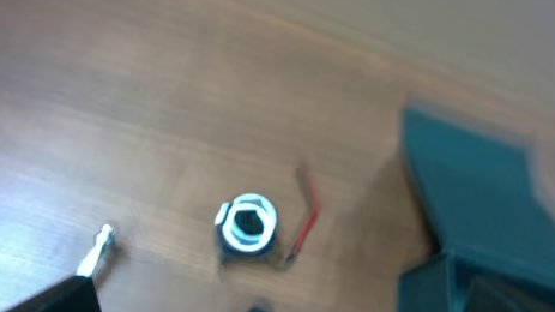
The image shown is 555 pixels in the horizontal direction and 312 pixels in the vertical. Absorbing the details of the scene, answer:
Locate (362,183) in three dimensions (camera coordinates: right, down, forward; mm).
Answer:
(96, 31, 439)

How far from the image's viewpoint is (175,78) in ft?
1.467

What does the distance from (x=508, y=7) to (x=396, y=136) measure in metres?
0.213

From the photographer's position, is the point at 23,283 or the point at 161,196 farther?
the point at 161,196

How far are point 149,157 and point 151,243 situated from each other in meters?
0.087

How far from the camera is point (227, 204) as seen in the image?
0.383 m

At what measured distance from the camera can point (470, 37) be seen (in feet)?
1.723

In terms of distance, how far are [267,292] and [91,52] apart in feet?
1.059

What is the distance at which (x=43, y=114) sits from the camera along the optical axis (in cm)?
38.4

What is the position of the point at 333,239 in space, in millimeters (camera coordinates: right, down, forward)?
(57, 85, 394)

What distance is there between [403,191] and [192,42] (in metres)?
0.311

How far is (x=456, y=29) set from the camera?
0.519 metres

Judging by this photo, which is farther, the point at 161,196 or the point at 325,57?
the point at 325,57

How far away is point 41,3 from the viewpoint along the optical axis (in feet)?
1.492

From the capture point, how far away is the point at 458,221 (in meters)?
0.364

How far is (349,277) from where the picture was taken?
1.238ft

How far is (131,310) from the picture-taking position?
1.036ft

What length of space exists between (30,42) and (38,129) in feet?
0.378

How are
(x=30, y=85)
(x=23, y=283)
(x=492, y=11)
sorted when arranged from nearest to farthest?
1. (x=23, y=283)
2. (x=30, y=85)
3. (x=492, y=11)

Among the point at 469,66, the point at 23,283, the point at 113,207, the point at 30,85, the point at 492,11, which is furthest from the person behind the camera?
the point at 469,66

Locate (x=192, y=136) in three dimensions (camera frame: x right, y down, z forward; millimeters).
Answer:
(-90, -21, 414)

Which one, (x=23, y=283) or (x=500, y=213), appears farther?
(x=500, y=213)

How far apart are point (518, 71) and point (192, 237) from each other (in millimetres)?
509
